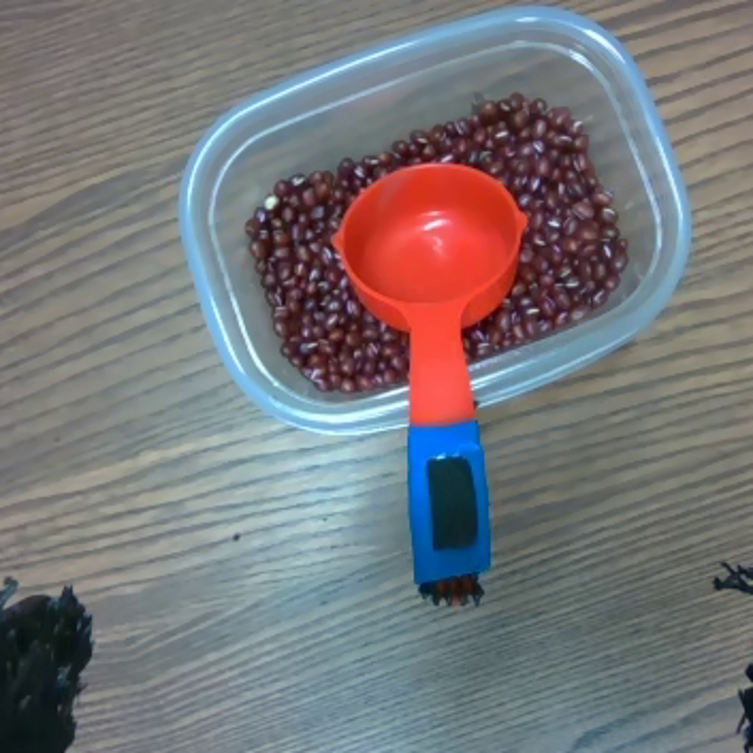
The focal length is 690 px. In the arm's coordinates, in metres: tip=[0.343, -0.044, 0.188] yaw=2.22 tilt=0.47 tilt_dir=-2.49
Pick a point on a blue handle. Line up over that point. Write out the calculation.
Blue handle: at (449, 489)
Spot straight below the gripper: (429, 517)
Gap right in the picture ≈ 0.006 m
Gap up in the picture ≈ 0.008 m
Picture right, in the arm's axes = (cos(yaw), sin(yaw)) = (cos(2.22), sin(2.22)) = (-0.605, 0.797)
Picture up, in the arm's axes = (-sin(yaw), cos(yaw)) = (-0.797, -0.605)
Move = gap right × picture right + gap up × picture up = 0.006 × (-0.605, 0.797) + 0.008 × (-0.797, -0.605) = (-0.010, 0.000) m
Goal = tip + move = (0.343, -0.044) + (-0.010, 0.000) = (0.333, -0.044) m
Length of the move = √((-0.010)² + 0.000²) = 0.010 m
Lined up to begin with (within 0.02 m)? 0.010 < 0.02, so yes
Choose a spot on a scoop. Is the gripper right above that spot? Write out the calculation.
Scoop: at (425, 242)
Spot straight below the gripper: (429, 517)
Gap right in the picture ≈ -0.001 m
Gap up in the picture ≈ 0.094 m
Picture right, in the arm's axes = (cos(yaw), sin(yaw)) = (cos(2.22), sin(2.22)) = (-0.605, 0.797)
Picture up, in the arm's axes = (-sin(yaw), cos(yaw)) = (-0.797, -0.605)
Move = gap right × picture right + gap up × picture up = -0.001 × (-0.605, 0.797) + 0.094 × (-0.797, -0.605) = (-0.074, -0.058) m
Goal = tip + move = (0.343, -0.044) + (-0.074, -0.058) = (0.269, -0.102) m
Length of the move = √((-0.074)² + (-0.058)²) = 0.094 m
Lined up (within 0.02 m)? 0.094 ≥ 0.02, so no
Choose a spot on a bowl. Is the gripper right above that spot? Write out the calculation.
Bowl: at (540, 52)
Spot straight below the gripper: (429, 517)
Gap right in the picture ≈ 0.038 m
Gap up in the picture ≈ 0.152 m
Picture right, in the arm's axes = (cos(yaw), sin(yaw)) = (cos(2.22), sin(2.22)) = (-0.605, 0.797)
Picture up, in the arm's axes = (-sin(yaw), cos(yaw)) = (-0.797, -0.605)
Move = gap right × picture right + gap up × picture up = 0.038 × (-0.605, 0.797) + 0.152 × (-0.797, -0.605) = (-0.144, -0.062) m
Goal = tip + move = (0.343, -0.044) + (-0.144, -0.062) = (0.199, -0.106) m
Length of the move = √((-0.144)² + (-0.062)²) = 0.157 m
Lined up (within 0.02 m)? 0.157 ≥ 0.02, so no
